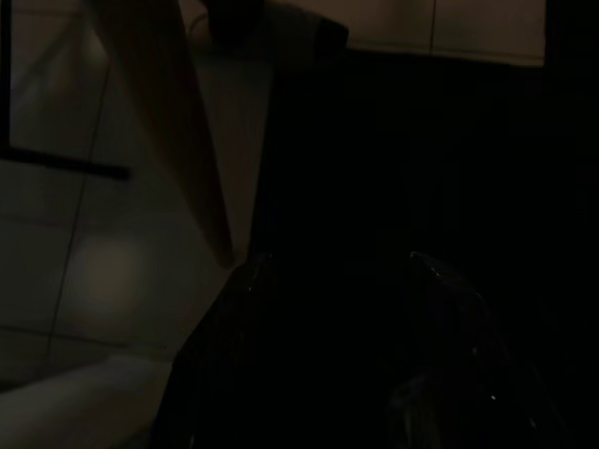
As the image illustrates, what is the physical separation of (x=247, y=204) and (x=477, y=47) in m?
0.50

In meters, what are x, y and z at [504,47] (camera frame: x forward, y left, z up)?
(0.718, -0.372, 0.320)

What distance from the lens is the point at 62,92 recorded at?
0.79 meters

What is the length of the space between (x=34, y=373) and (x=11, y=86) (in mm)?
540

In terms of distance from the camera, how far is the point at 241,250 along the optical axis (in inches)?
27.48

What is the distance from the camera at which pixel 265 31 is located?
0.68 meters

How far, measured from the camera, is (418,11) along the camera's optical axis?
74.1 cm

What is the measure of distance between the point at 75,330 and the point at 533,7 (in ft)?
3.28

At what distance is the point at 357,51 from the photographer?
2.421 ft

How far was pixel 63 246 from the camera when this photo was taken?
2.404ft

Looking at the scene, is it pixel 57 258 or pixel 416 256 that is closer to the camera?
pixel 416 256

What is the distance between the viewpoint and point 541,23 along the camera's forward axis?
71.9 centimetres

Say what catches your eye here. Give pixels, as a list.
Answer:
- table leg (161, 105)

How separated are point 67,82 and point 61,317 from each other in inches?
17.46

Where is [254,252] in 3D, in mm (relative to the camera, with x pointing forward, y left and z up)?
(695, 74, -47)

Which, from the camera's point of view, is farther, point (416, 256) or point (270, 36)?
point (270, 36)

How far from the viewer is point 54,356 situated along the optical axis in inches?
27.74
